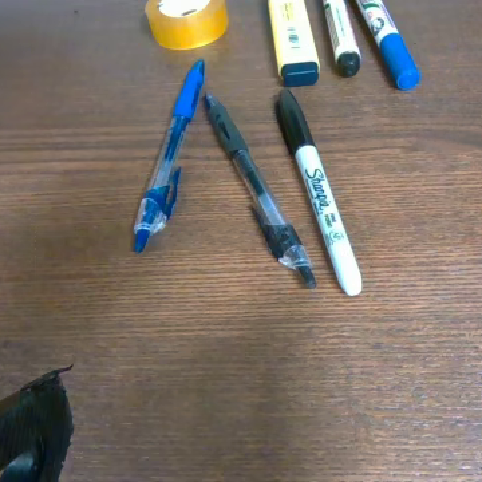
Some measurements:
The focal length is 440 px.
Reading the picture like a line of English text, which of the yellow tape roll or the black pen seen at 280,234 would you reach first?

The yellow tape roll

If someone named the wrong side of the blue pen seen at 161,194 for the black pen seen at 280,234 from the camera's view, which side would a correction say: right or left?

Right

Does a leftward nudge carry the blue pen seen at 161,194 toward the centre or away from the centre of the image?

Away from the centre

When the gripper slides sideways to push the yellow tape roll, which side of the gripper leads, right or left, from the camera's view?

Left

